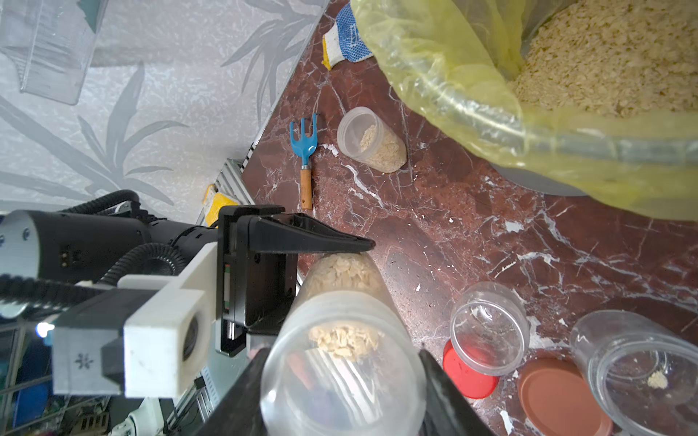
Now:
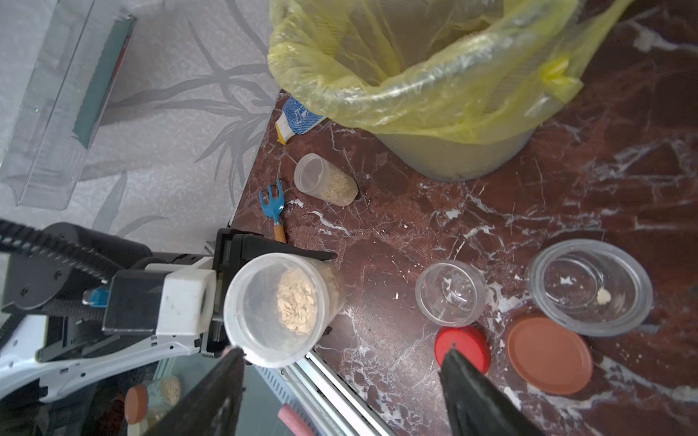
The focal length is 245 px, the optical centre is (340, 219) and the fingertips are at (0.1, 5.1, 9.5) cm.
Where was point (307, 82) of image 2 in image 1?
[414, 59]
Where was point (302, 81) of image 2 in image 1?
[406, 55]
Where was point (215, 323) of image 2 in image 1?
[226, 321]
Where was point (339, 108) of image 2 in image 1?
[454, 122]
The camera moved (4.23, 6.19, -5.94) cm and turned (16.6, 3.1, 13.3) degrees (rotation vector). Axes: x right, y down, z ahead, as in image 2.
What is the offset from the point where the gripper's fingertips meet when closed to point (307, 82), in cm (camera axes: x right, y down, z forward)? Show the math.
Same point in image 1: (414, 59)
Lens distortion: small
Without the rotation = (414, 59) rotated by (-16.6, -3.1, -13.3) degrees = (365, 138)
Shift in x = 365 − 307 = 58 px
Pixels from centre = 365 − 340 = 25 px
Depth = (focal length × move right − pixels from centre × move ahead) / shift = (245 × 4.23 − 25 × (-5.94)) / 58 = (1036.35 − (-148.5)) / 58 = 1184.85 / 58 = 20.4 cm
Right of the camera ≈ -2.8 cm
Down from the camera ≈ -10.6 cm
From the fingertips = (right, down, depth) − fingertips = (-2.8, -10.6, 20.4) − (0.1, 5.1, 9.5) = (-2.9, -15.7, 10.9) cm
Between the fingers? no
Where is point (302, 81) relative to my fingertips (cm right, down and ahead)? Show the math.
Same point in image 1: (406, 55)
Lens distortion: small
Without the rotation = (406, 55) rotated by (-16.6, -3.1, -13.3) degrees = (358, 136)
Shift in x = 358 − 302 = 56 px
Pixels from centre = 358 − 340 = 18 px
Depth = (focal length × move right − pixels from centre × move ahead) / shift = (245 × 4.23 − 18 × (-5.94)) / 56 = (1036.35 − (-106.92)) / 56 = 1143.27 / 56 = 20.4 cm
Right of the camera ≈ -3.2 cm
Down from the camera ≈ -10.7 cm
From the fingertips = (right, down, depth) − fingertips = (-3.2, -10.7, 20.4) − (0.1, 5.1, 9.5) = (-3.3, -15.8, 10.9) cm
Between the fingers? no
